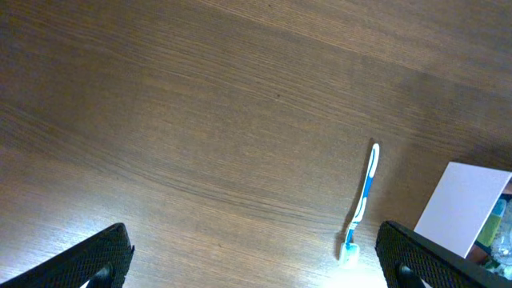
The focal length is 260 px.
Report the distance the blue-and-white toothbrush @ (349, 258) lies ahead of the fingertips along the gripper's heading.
Close to 19.7 centimeters.
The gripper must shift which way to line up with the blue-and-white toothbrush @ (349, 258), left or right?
Looks like right.
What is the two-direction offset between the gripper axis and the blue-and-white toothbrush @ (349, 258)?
Move 13.6 centimeters right and 24.6 centimeters down.
